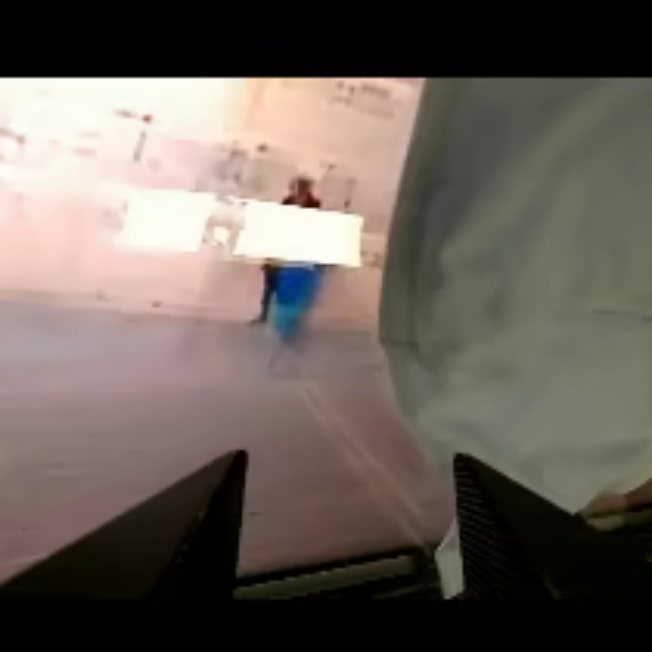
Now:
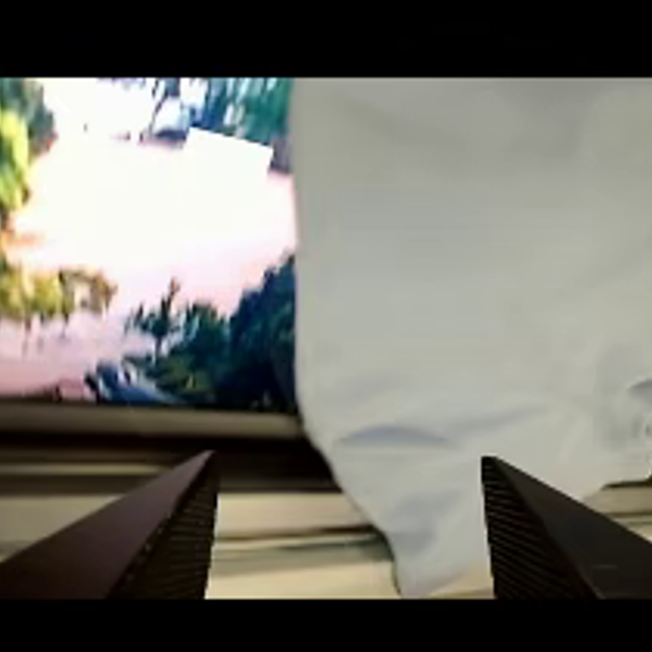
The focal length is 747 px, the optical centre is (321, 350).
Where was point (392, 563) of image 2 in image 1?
out of view
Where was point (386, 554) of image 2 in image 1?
out of view
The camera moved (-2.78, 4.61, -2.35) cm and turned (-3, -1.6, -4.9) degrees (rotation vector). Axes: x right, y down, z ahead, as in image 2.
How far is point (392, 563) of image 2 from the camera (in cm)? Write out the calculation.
Match in image 1: out of view, so can't triangulate
Depth ≈ 38.9 cm
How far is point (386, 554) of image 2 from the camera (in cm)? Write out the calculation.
Match in image 1: out of view, so can't triangulate
Depth ≈ 38.4 cm
